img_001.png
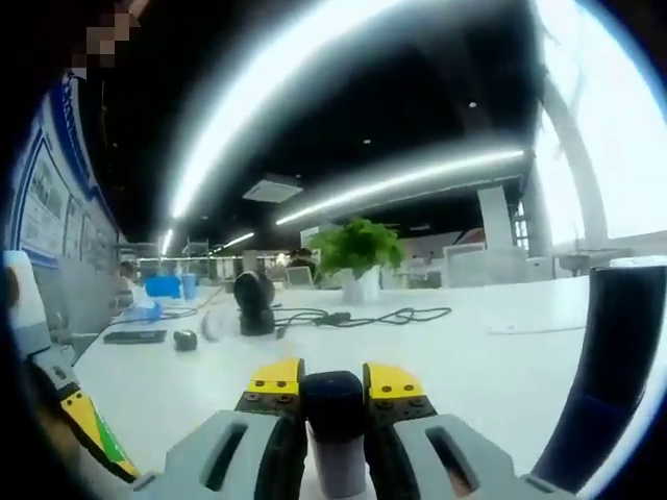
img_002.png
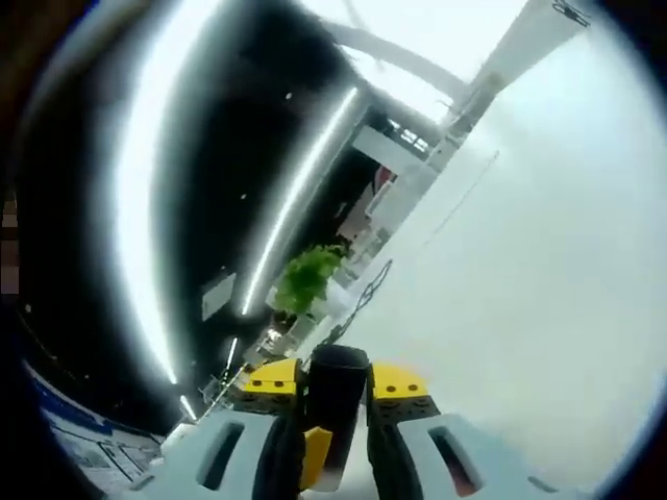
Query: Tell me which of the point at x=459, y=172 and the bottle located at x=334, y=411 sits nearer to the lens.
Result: the bottle located at x=334, y=411
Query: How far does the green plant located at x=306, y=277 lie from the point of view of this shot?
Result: 2.8 feet
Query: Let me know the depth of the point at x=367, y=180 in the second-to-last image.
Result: 12.4 feet
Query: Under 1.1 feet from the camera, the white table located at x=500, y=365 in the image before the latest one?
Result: yes
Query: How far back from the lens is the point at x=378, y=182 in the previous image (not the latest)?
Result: 12.1 feet
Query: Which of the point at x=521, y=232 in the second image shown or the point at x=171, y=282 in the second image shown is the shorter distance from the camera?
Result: the point at x=521, y=232 in the second image shown
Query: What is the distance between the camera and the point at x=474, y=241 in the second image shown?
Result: 0.8 feet
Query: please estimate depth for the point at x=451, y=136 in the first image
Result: 8.1 feet
